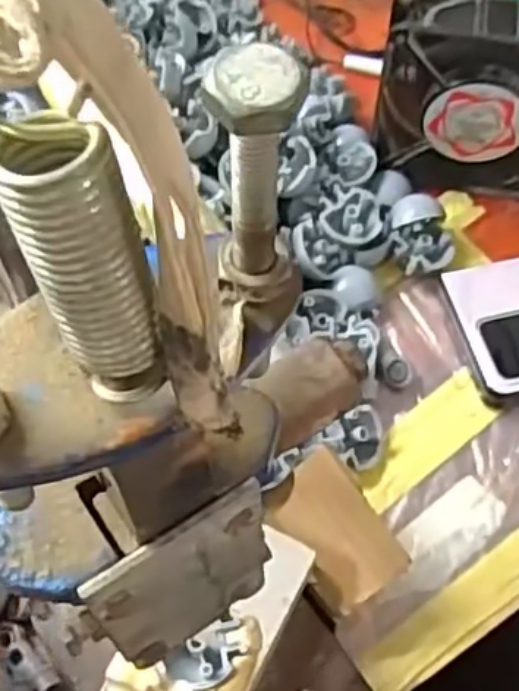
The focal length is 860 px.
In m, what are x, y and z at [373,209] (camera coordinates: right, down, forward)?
(0.069, -0.082, 0.525)

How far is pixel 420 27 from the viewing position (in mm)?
489

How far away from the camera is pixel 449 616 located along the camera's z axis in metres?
0.427

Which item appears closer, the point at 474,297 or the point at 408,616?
the point at 408,616

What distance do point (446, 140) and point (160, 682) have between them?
0.364 meters

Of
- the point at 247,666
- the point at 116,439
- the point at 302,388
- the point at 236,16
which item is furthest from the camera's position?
the point at 236,16

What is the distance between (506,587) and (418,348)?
15.2 centimetres

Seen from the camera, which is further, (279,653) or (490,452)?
(490,452)

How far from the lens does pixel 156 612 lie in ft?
0.823

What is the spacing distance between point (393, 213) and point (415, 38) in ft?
0.325

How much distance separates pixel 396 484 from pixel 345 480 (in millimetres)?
67

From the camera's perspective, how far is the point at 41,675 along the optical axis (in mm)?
402

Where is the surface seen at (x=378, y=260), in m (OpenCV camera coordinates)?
(0.073, -0.052, 0.529)

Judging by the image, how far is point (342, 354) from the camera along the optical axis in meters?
0.281

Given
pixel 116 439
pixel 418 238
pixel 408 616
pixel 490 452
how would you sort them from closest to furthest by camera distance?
pixel 116 439 < pixel 408 616 < pixel 490 452 < pixel 418 238

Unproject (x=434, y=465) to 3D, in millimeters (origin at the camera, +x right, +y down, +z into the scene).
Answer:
(97, 67, 471)

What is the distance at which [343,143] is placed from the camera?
573 millimetres

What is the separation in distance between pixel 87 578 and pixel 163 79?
37.8cm

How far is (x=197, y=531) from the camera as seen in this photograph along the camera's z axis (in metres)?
0.215

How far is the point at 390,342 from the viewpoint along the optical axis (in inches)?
20.06

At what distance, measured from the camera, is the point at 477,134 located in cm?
53.3

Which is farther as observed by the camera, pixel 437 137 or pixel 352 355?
pixel 437 137

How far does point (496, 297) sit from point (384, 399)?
91mm
